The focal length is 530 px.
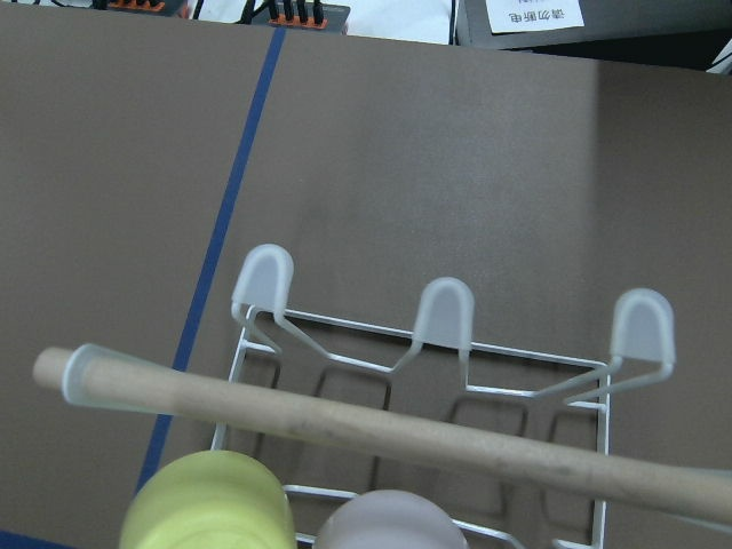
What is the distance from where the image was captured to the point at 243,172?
0.39 m

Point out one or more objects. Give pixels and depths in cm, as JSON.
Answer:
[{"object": "rack", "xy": [445, 312], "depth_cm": 18.8}, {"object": "wooden dowel", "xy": [378, 427], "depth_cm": 16.2}]

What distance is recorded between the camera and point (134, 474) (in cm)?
32.9

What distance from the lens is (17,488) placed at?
1.084ft

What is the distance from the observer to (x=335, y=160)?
389 millimetres

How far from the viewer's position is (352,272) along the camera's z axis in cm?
36.1

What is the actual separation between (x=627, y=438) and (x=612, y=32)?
33.8cm

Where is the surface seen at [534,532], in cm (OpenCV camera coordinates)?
(9.7, 15.0, 30.5)

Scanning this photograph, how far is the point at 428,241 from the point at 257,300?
0.624ft

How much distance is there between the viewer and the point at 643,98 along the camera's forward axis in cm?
38.9

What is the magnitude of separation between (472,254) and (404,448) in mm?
219

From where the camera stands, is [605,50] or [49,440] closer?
[49,440]

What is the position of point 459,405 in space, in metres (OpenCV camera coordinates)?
(0.057, 0.083, 0.329)

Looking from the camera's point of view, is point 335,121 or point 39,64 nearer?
point 335,121

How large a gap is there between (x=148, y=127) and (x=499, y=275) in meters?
0.29

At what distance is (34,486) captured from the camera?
330mm

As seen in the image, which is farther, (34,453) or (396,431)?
(34,453)

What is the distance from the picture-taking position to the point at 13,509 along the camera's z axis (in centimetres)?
32.7
